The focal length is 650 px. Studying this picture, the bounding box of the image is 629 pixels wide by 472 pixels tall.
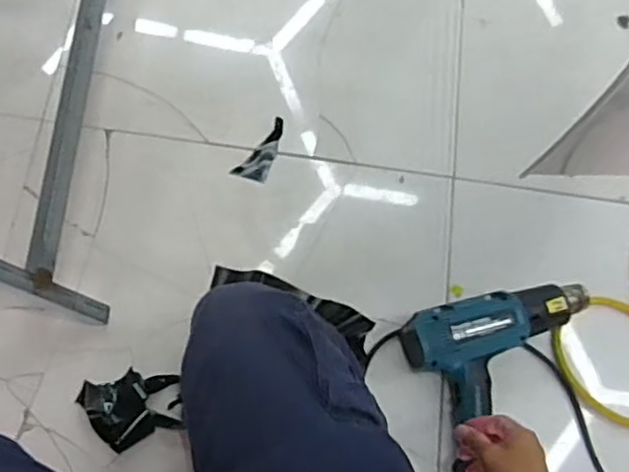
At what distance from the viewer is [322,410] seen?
0.566 meters

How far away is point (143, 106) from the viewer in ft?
3.182

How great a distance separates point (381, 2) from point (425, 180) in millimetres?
296

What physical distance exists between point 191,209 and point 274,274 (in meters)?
0.151

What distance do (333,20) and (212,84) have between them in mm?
212

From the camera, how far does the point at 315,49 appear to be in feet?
3.388

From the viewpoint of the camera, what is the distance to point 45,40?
1.011 metres

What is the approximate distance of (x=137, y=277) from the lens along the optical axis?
34.04 inches

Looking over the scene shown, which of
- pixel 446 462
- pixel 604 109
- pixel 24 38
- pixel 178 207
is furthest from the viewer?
pixel 24 38

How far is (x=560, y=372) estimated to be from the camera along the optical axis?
88.5cm

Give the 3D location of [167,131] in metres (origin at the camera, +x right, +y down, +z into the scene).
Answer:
(-0.217, -0.153, 0.957)

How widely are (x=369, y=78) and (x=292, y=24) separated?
15.1 centimetres

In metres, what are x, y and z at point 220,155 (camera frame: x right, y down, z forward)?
(-0.137, -0.116, 0.948)

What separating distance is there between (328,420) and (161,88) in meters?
0.622

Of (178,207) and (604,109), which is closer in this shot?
(604,109)

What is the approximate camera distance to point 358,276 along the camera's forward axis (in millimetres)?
900

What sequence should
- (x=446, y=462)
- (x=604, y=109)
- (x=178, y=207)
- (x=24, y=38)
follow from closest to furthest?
(x=604, y=109), (x=446, y=462), (x=178, y=207), (x=24, y=38)

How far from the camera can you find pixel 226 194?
93.0 centimetres

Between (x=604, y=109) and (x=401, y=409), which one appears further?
(x=401, y=409)

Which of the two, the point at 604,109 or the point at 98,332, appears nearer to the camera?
the point at 604,109

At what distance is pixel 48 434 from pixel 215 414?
29.9 centimetres

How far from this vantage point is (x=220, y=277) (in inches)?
34.02

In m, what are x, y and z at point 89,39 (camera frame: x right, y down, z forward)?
(-0.301, -0.262, 0.863)
